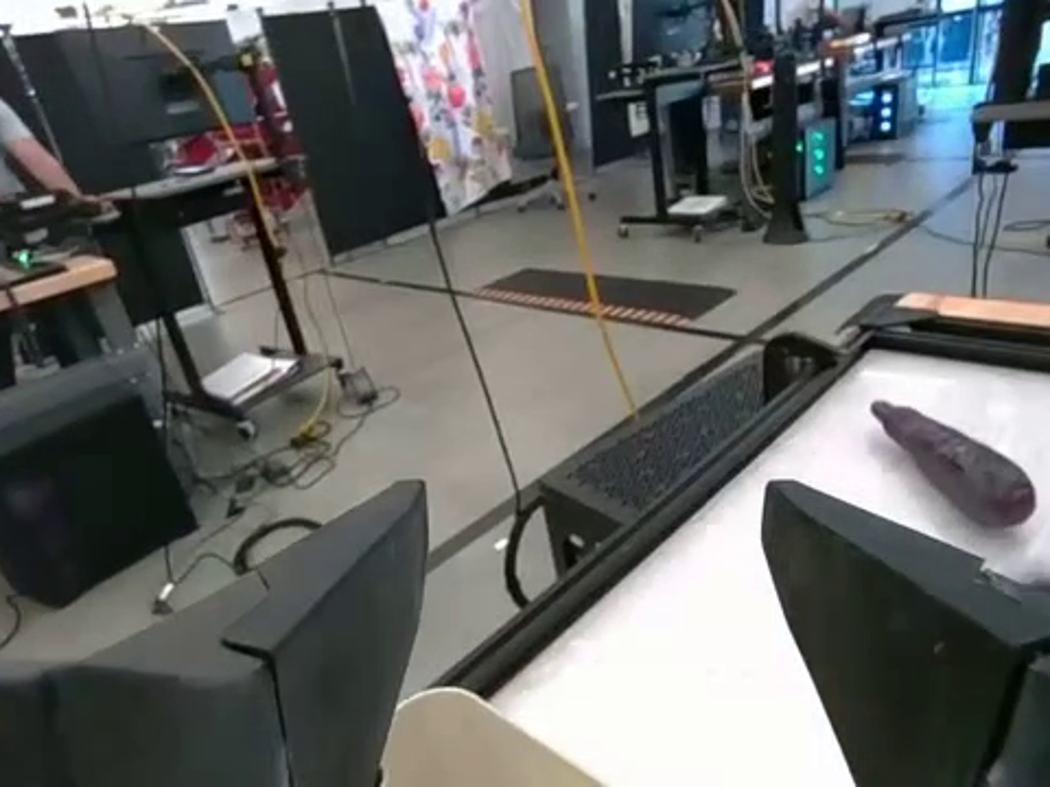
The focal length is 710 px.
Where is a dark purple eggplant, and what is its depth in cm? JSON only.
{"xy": [976, 477], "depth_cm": 46.1}
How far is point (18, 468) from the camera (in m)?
1.920
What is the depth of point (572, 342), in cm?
325.2
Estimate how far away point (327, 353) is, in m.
3.342
